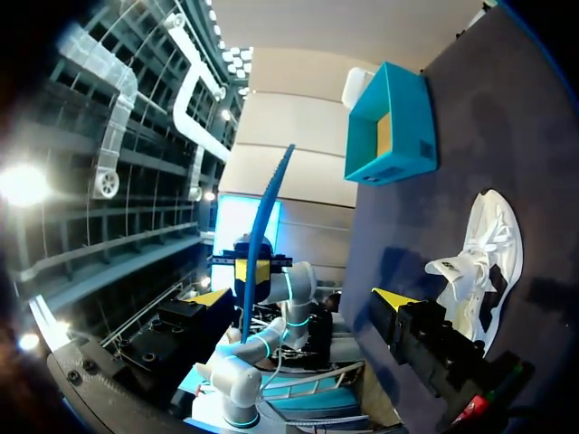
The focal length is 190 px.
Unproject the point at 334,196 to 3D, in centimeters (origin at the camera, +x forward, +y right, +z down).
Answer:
(200.0, 34.2, -27.3)

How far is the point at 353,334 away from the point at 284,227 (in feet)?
4.688

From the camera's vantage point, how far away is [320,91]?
77.65 inches

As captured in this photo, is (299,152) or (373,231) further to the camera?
(299,152)

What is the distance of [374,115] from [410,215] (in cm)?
44.5

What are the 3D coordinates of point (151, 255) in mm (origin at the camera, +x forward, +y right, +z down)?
(4227, -4399, 969)

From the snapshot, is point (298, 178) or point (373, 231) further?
point (298, 178)

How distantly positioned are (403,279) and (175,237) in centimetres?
698.9

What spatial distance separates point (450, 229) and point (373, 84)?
1.570 ft

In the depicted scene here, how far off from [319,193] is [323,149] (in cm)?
59.2

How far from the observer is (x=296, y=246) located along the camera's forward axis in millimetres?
2087

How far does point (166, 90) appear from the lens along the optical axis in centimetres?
316.2

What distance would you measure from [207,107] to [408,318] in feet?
23.462

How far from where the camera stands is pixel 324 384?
180.4 cm

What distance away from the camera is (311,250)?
2.107 metres

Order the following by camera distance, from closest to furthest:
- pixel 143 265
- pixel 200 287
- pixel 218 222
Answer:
pixel 218 222 → pixel 143 265 → pixel 200 287

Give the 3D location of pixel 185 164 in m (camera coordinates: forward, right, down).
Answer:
(5.238, -3.876, -1.927)

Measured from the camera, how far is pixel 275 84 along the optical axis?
1.904 m

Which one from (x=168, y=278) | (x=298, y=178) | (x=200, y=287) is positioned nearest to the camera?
(x=298, y=178)

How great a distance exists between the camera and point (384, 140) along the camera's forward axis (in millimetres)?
645

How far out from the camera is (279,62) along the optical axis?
1.498 meters

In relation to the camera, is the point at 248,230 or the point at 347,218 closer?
the point at 248,230

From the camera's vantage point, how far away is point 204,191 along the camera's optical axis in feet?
20.258
